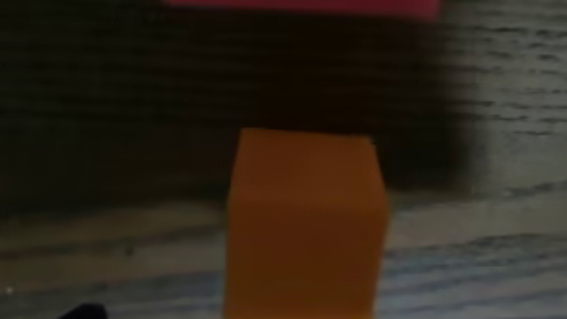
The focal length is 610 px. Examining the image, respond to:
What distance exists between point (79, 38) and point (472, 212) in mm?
83

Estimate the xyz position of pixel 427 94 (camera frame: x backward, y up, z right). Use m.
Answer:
(-0.114, 0.012, 0.028)

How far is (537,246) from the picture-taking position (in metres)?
0.128

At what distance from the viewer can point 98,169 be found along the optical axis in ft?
0.400

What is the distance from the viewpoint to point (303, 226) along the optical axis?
9.6 centimetres

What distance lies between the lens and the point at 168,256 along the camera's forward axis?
0.131 metres

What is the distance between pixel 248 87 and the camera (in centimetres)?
11.4

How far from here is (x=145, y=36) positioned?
0.110 metres

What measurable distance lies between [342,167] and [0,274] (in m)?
0.077

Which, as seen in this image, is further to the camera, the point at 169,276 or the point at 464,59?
the point at 169,276

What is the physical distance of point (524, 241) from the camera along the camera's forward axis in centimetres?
12.8

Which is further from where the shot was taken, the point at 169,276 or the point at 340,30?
the point at 169,276

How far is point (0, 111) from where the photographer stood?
117mm

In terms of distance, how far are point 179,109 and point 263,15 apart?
24mm

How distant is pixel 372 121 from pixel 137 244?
0.055 metres

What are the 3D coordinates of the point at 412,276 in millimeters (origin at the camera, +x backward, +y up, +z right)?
(-132, -25, 28)

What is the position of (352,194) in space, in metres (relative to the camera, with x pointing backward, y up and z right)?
(-0.098, -0.005, 0.011)

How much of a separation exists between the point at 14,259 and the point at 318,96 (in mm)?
72

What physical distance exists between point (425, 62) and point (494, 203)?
35 millimetres

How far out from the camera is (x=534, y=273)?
13.1cm
